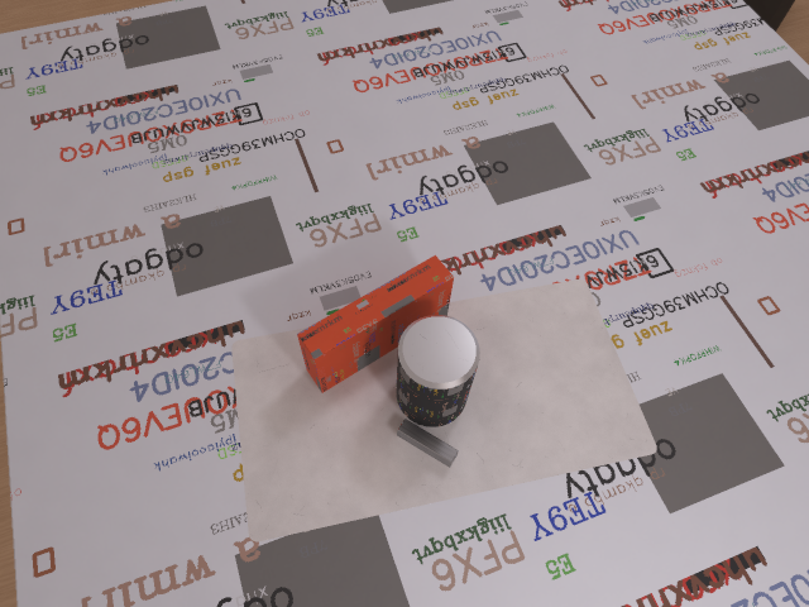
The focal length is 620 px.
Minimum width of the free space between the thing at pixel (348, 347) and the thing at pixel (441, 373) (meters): 0.028
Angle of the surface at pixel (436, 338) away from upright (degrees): 90
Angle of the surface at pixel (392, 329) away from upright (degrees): 0
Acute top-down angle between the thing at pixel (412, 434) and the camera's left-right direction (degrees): 32
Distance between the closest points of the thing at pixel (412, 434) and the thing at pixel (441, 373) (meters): 0.006
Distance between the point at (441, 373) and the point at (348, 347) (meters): 0.105
